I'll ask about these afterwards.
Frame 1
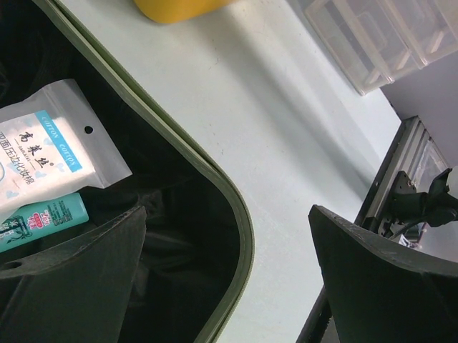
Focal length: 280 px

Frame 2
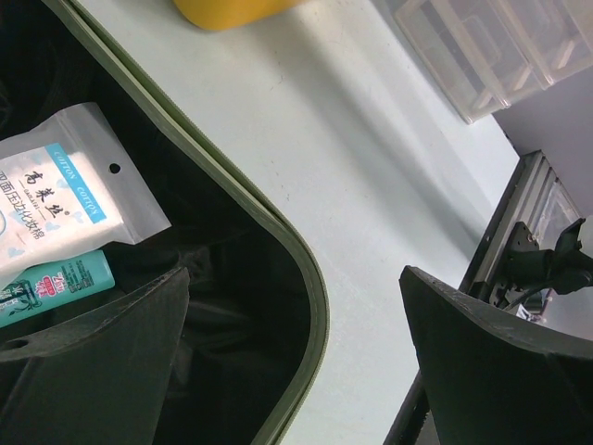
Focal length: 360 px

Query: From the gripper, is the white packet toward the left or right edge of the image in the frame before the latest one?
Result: left
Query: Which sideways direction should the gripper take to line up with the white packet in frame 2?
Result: left
